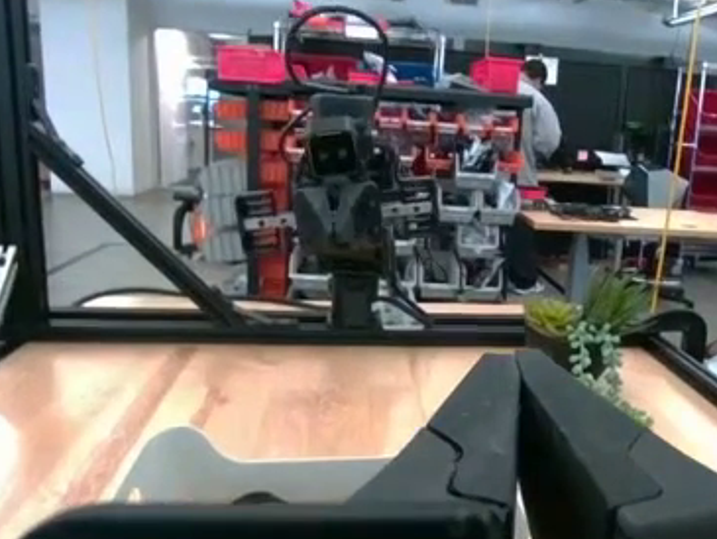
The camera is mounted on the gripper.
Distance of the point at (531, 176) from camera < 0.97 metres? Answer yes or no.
no
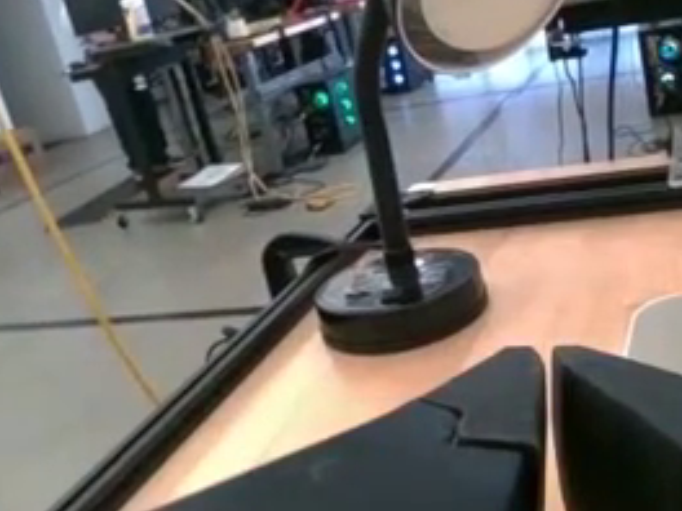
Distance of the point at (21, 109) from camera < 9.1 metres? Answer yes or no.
yes
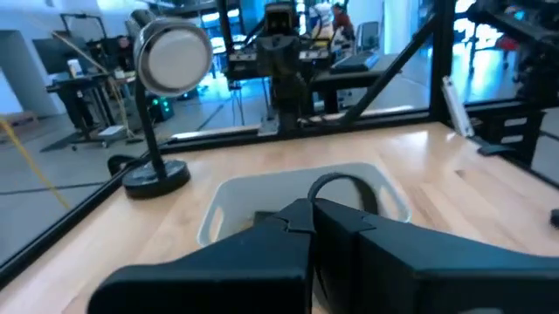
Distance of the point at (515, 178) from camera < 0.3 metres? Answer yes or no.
no
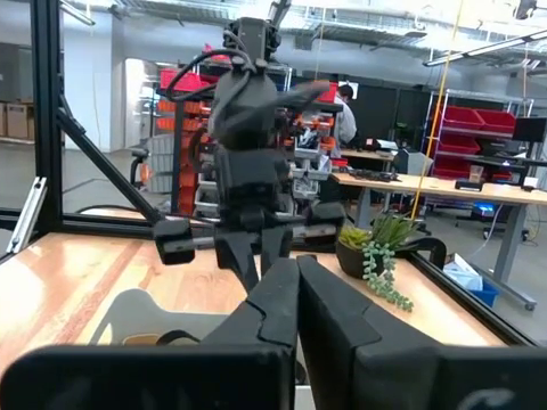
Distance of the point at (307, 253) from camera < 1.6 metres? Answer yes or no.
yes
